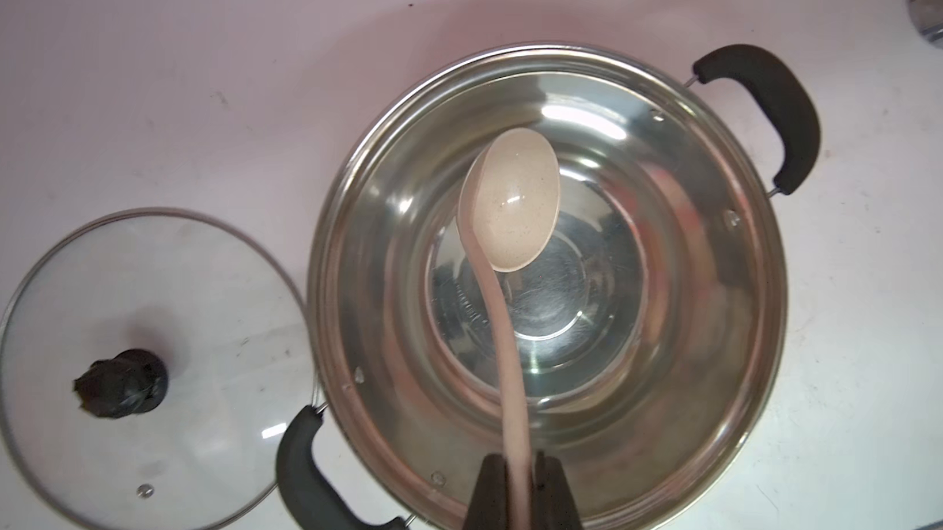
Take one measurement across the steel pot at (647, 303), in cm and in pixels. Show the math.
True size ≈ 26.8 cm
Edge pixels: (310, 263), (785, 306)
Size in the image = √((785 - 310)² + (306 - 263)²) = 477 px
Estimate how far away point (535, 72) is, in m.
0.214
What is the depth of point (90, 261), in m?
0.309
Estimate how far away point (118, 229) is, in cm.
31.0
